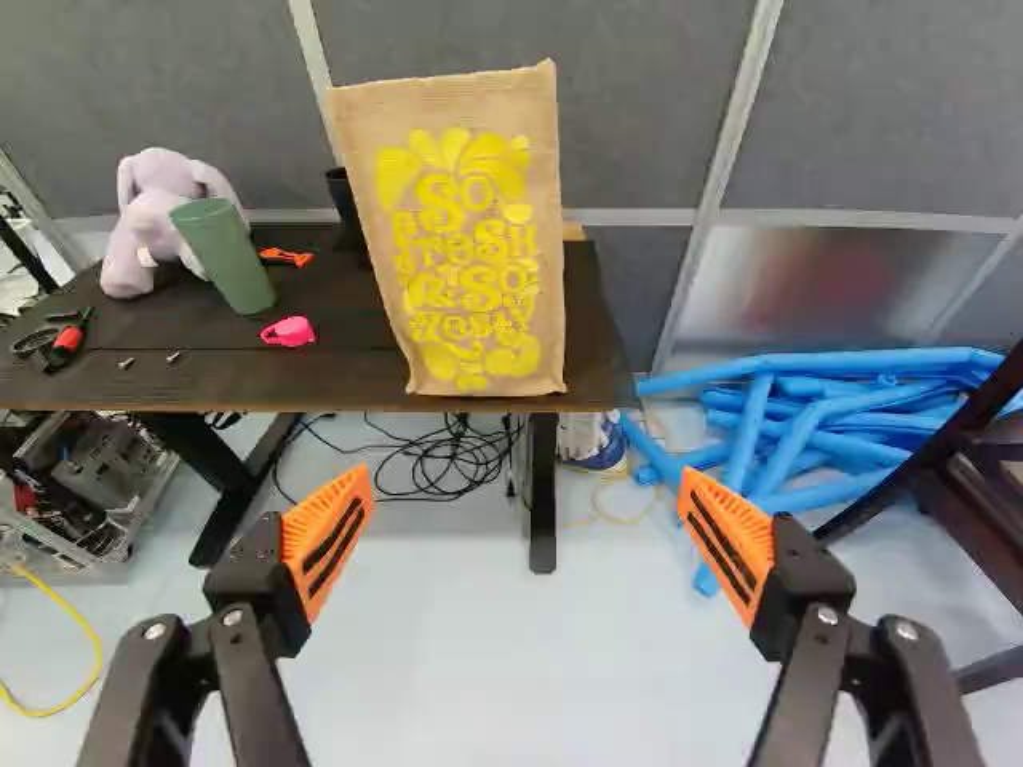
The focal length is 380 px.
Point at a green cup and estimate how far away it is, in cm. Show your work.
Location: (211, 224)
Edges: (205, 269), (248, 240)
Apparent size = √((248 − 205)² + (269 − 240)²) = 52 px
Real size ≈ 7.8 cm
Depth = focal length × real size ÷ apparent size = 380 × 7.8 ÷ 52 = 57.0 cm
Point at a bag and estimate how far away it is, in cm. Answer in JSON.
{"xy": [449, 155], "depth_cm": 35.4}
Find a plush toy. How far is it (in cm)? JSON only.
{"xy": [157, 179], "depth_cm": 69.6}
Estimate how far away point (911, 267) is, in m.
1.071
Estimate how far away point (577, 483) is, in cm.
116.4
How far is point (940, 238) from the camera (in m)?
1.020
